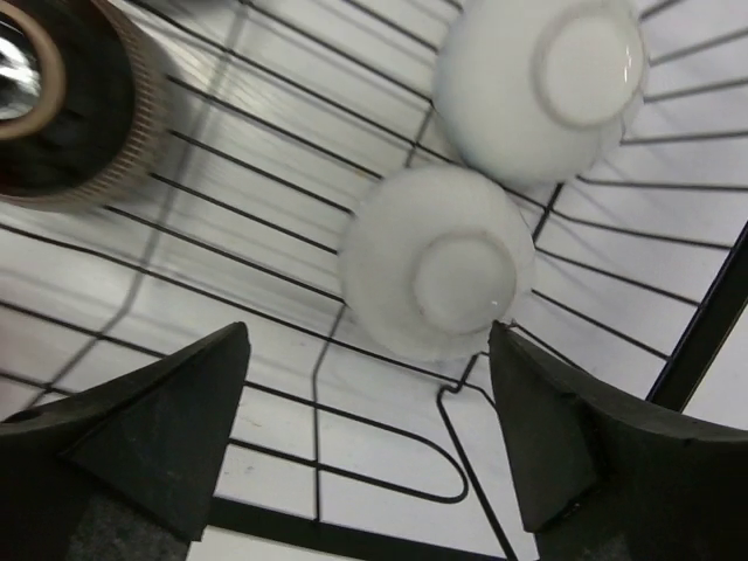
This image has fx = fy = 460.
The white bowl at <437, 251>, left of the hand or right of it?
Right.

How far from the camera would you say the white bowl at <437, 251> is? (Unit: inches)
9.1 inches.

